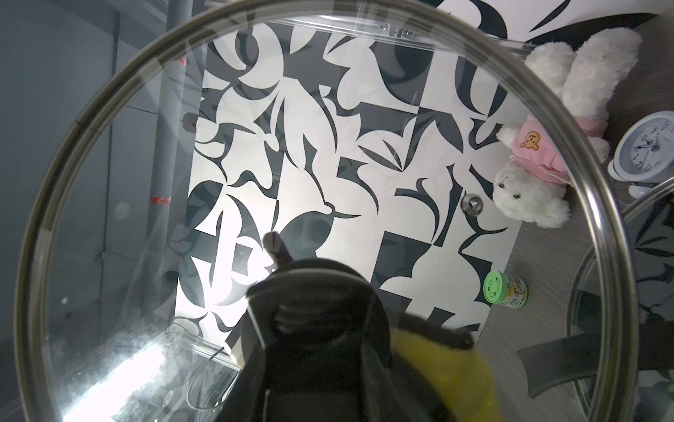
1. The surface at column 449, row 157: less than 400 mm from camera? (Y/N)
N
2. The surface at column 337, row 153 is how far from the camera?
710 mm
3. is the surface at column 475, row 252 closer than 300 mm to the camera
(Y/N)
N
